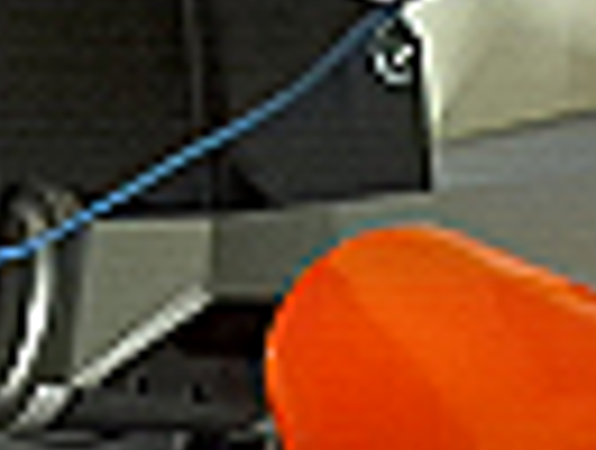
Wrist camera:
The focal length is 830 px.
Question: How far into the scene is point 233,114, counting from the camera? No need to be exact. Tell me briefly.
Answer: Roughly 0.60 m from the viewpoint.

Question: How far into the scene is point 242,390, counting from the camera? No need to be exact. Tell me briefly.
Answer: Roughly 0.45 m from the viewpoint.

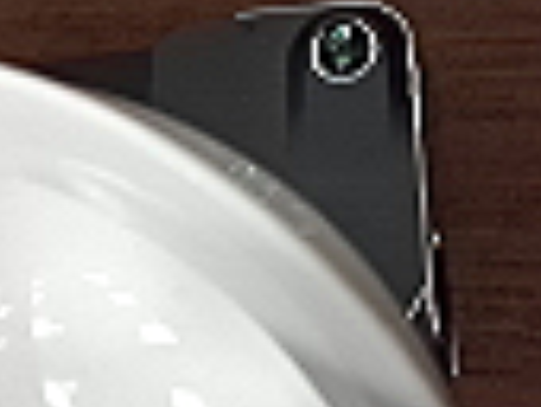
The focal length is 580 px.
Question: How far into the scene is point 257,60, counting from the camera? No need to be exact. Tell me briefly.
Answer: Roughly 0.53 m from the viewpoint.

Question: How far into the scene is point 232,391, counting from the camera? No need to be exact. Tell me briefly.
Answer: Roughly 0.15 m from the viewpoint.

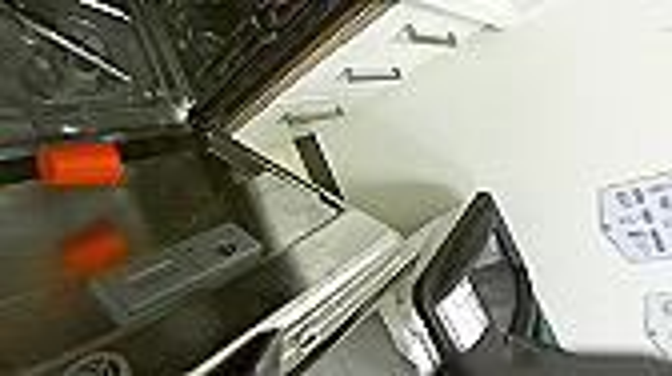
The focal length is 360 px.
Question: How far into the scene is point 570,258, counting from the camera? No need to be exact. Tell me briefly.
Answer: Roughly 0.98 m from the viewpoint.

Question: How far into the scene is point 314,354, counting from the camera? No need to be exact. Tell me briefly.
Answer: Roughly 0.45 m from the viewpoint.

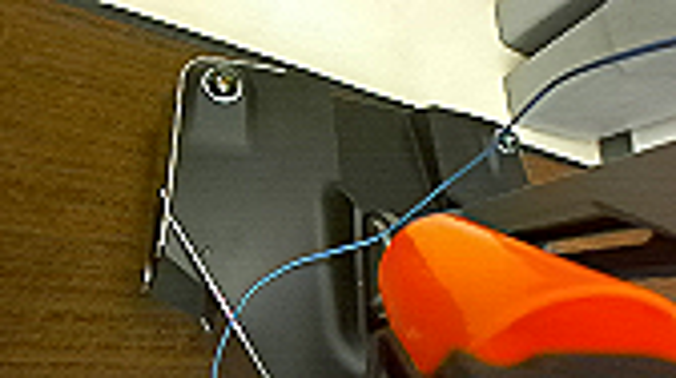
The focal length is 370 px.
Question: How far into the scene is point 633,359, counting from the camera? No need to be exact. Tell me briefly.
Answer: Roughly 0.08 m from the viewpoint.

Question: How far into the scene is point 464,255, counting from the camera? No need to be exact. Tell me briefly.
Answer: Roughly 0.13 m from the viewpoint.

